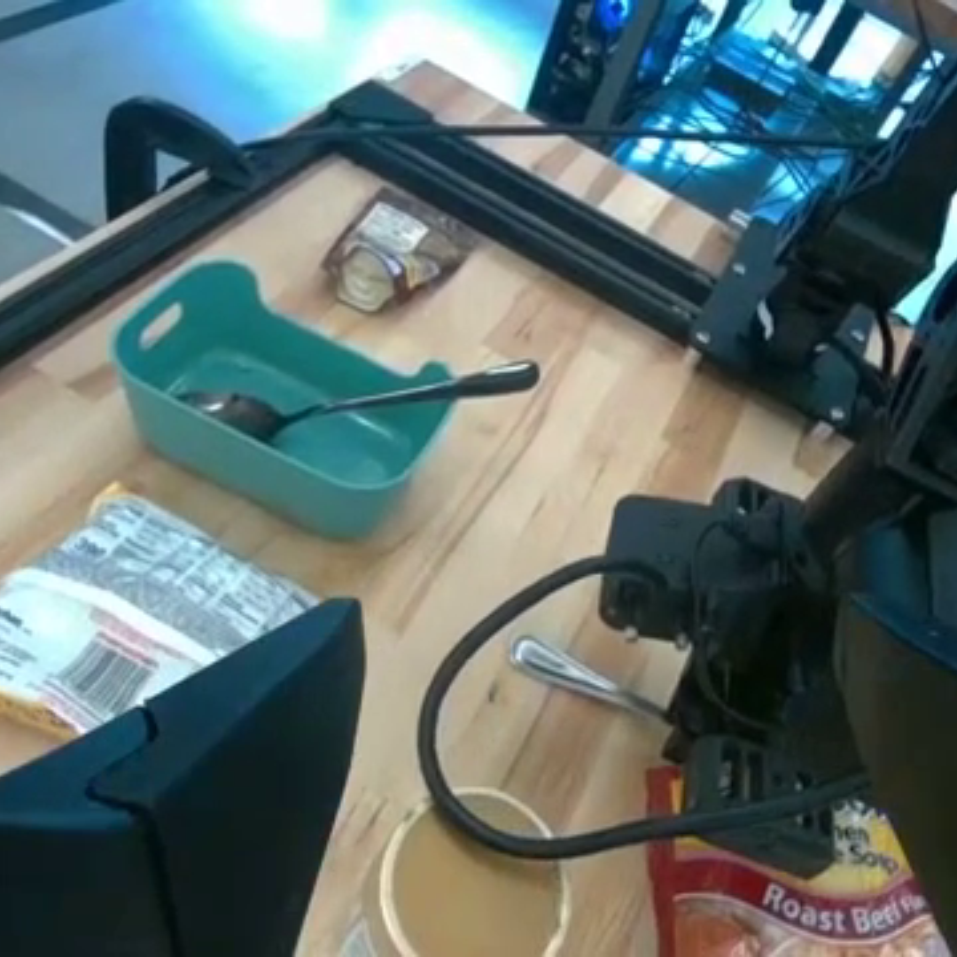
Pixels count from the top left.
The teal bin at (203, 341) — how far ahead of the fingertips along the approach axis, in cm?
36.8 centimetres

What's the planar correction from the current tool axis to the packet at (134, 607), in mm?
left by 168 millimetres, then down by 103 millimetres

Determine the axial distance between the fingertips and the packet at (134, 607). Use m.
0.202 metres

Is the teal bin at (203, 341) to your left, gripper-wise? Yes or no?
yes

